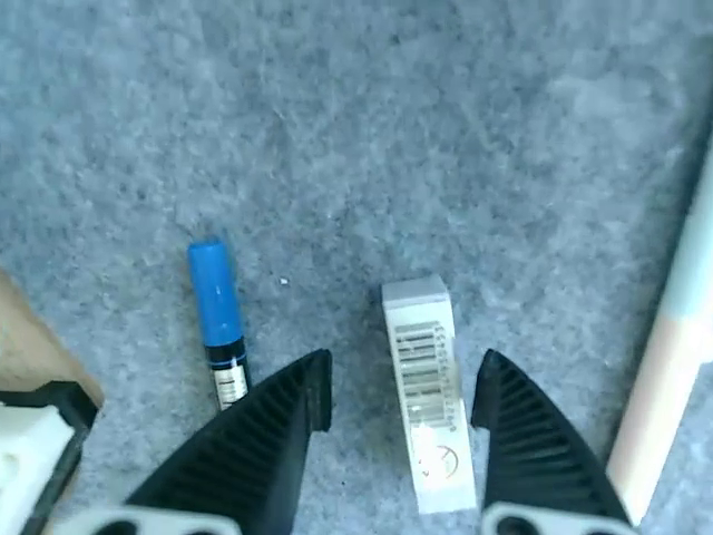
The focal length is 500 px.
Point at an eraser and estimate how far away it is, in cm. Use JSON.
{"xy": [429, 401], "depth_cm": 12.3}
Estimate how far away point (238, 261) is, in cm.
13.0
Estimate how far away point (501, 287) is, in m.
0.13
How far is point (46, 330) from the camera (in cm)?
14.1
